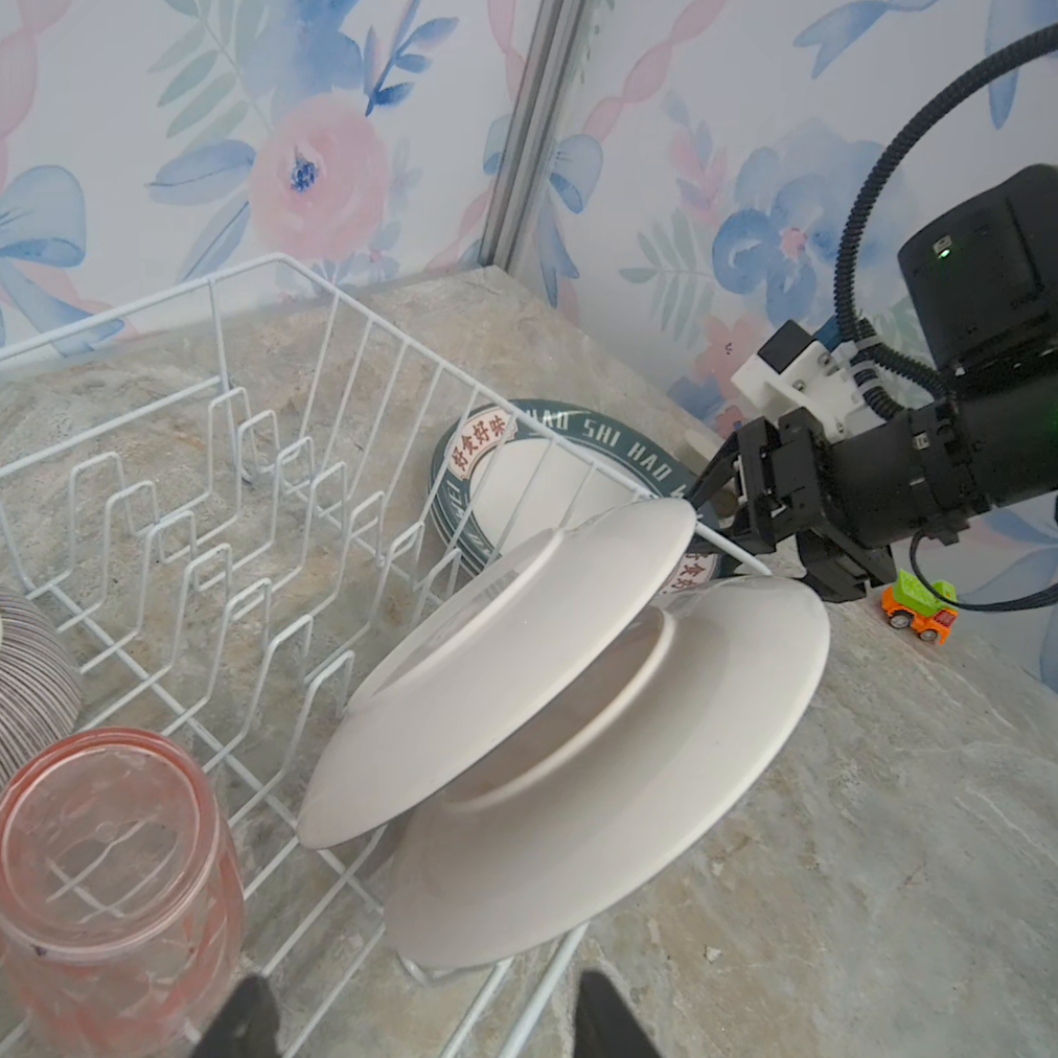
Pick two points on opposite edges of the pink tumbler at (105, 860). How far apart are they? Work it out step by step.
True span ≈ 11.2 cm
Opposite edges: (79, 733), (147, 1057)
Span in the image = √((147 − 79)² + (1057 − 733)²) = 331 px
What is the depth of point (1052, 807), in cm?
44.3
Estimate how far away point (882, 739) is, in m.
0.447
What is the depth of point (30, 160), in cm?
43.8
